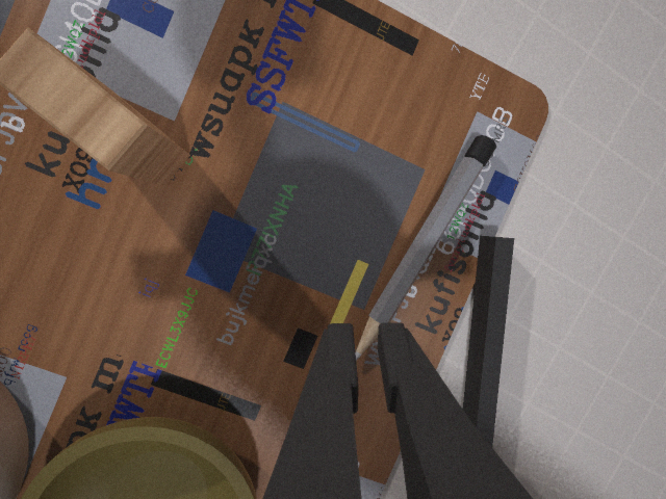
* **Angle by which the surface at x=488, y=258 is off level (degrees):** 89
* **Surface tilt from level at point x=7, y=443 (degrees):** 81
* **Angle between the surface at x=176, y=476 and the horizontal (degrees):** 0
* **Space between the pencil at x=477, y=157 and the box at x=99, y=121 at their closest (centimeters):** 9.4
